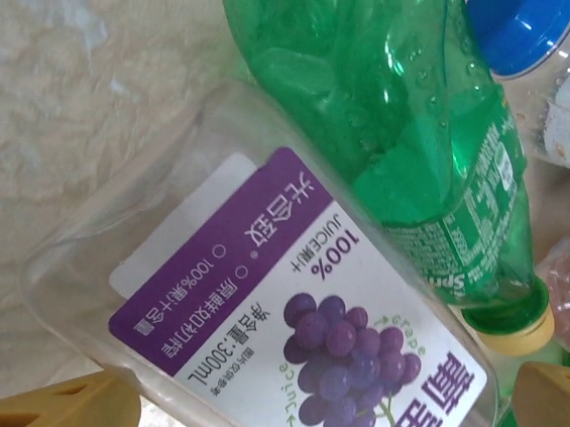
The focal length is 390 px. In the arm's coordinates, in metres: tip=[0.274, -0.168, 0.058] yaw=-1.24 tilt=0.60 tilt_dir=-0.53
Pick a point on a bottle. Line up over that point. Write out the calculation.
Bottle: at (566, 61)
Spot straight below the gripper: (320, 382)
Error right in the image: about 0.105 m
Error up in the image: about 0.096 m
Image right, in the arm's axes = (cos(yaw), sin(yaw)) = (cos(-1.24), sin(-1.24)) = (0.325, -0.946)
Image up, in the arm's axes = (-sin(yaw), cos(yaw)) = (0.946, 0.325)
Move = error right * image right + error up * image up = 0.105 * (0.325, -0.946) + 0.096 * (0.946, 0.325) = (0.125, -0.068) m
Goal = tip + move = (0.274, -0.168) + (0.125, -0.068) = (0.399, -0.236) m
Length of the move = sqrt(0.125^2 + (-0.068)^2) = 0.142 m
Lined up before the move (within 0.02 m)? 0.142 >= 0.02, so no
